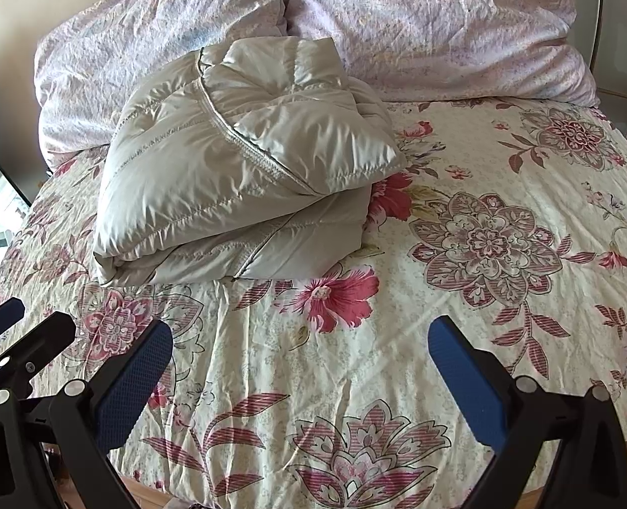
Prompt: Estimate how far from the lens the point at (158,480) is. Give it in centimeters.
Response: approximately 17.6 cm

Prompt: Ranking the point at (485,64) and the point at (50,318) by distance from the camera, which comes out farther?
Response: the point at (485,64)

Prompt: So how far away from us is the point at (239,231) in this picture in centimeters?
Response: approximately 24.6 cm

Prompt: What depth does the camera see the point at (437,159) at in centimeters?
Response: approximately 32.7 cm

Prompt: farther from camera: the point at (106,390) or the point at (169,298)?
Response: the point at (169,298)

